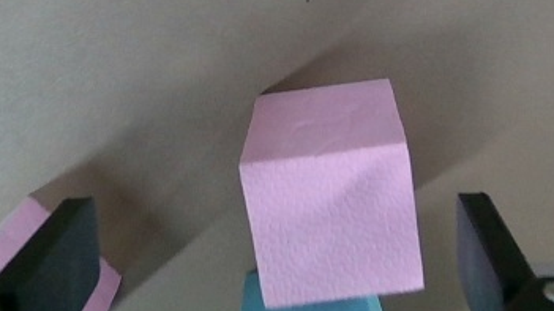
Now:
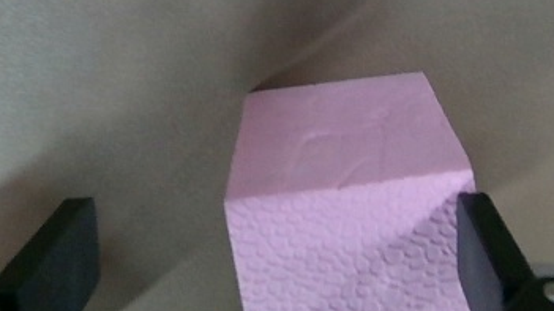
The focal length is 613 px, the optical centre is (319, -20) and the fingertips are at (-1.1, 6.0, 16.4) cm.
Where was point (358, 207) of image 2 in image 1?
[329, 169]
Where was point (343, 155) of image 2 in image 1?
[322, 135]
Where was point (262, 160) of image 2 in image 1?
[266, 139]
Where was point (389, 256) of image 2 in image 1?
[352, 204]
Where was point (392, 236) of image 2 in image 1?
[353, 189]
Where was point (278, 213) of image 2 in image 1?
[275, 173]
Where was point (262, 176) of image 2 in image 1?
[265, 148]
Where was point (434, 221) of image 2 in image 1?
[382, 179]
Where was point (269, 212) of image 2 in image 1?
[269, 172]
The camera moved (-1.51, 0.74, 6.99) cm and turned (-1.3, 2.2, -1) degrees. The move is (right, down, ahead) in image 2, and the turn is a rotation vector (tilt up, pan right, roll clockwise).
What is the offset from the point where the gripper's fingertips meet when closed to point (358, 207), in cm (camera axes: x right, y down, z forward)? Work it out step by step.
Match in image 1: (329, 169)
Lens distortion: small
Corrected for the turn = (329, 169) rotated by (1.3, -2.2, 1) degrees = (302, 154)
Shift in x = 302 − 358 = -56 px
Pixels from centre = 302 − 319 = -17 px
Depth = (focal length × move right − pixels from centre × move ahead) ÷ shift = (613 × (-1.51) − (-17) × 6.99) ÷ (-56) = (-925.63 − (-118.83)) ÷ (-56) = -806.8 ÷ (-56) = 14.4 cm
Right of the camera = (x − centre x) × depth ÷ focal length = (358 − 319) × 14.4 ÷ 613 = 0.9 cm
Down from the camera = (y − centre y) × depth ÷ focal length = (207 − (-20)) × 14.4 ÷ 613 = 5.3 cm
Offset = (right, down, depth) − fingertips = (0.9, 5.3, 14.4) − (-1.1, 6.0, 16.4) = (2.0, -0.7, -2.0) cm
Would closing now pinch that exact spot? yes
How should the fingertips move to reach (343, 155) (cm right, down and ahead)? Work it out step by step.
Match in image 1: (322, 135)
Lens distortion: small
Corrected for the turn = (322, 135) rotated by (1.3, -2.2, 1) degrees = (296, 120)
Shift in x = 296 − 343 = -47 px
Pixels from centre = 296 − 319 = -23 px
Depth = (focal length × move right − pixels from centre × move ahead) ÷ shift = (613 × (-1.51) − (-23) × 6.99) ÷ (-47) = (-925.63 − (-160.77)) ÷ (-47) = -764.86 ÷ (-47) = 16.3 cm
Right of the camera = (x − centre x) × depth ÷ focal length = (343 − 319) × 16.3 ÷ 613 = 0.6 cm
Down from the camera = (y − centre y) × depth ÷ focal length = (155 − (-20)) × 16.3 ÷ 613 = 4.7 cm
Offset = (right, down, depth) − fingertips = (0.6, 4.7, 16.3) − (-1.1, 6.0, 16.4) = (1.7, -1.3, -0.1) cm
Would closing now pinch that exact spot? maybe
